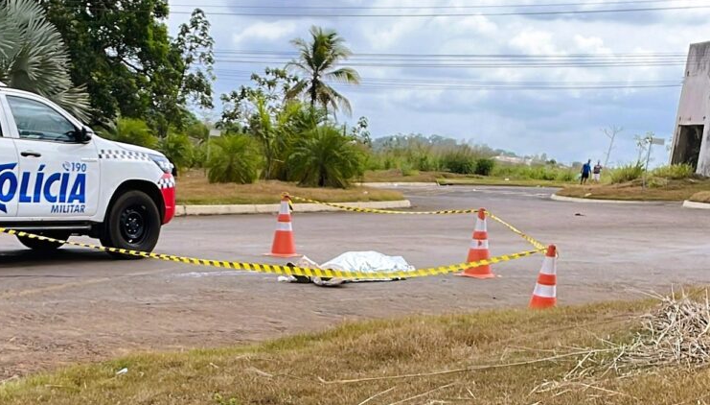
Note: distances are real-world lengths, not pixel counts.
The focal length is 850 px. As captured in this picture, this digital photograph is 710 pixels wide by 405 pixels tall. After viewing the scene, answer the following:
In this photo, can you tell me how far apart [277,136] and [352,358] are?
76.2 ft

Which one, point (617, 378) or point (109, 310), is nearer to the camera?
point (617, 378)

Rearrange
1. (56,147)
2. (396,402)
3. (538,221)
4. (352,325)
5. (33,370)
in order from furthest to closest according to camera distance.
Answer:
(538,221) → (56,147) → (352,325) → (33,370) → (396,402)

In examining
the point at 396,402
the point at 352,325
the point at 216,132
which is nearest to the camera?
the point at 396,402

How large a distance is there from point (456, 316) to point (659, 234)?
1225 centimetres

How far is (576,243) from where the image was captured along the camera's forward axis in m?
15.3

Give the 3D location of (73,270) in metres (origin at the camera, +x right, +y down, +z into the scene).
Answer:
(-3.21, 0.77, 9.75)

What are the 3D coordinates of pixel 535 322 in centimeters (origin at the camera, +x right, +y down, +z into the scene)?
(130, 87, 616)

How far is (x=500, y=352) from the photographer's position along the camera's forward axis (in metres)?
5.14

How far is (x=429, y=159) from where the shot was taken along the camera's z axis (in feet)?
200

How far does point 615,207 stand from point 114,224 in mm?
21464

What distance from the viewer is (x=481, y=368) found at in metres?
4.78

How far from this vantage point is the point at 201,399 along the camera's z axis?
4.35m

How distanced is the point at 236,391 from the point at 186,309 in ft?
10.4

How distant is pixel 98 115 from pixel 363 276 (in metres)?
25.2

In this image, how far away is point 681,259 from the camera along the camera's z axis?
12.8 m

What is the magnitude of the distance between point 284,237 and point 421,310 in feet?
13.7

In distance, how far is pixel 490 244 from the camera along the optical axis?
48.3 ft

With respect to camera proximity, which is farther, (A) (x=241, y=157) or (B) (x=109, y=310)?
(A) (x=241, y=157)

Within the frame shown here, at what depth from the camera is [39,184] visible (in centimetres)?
970

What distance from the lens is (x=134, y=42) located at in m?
32.9

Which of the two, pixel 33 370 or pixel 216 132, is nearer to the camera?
pixel 33 370

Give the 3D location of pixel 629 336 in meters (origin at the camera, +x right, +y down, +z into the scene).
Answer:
(1.61, 0.79, 5.02)
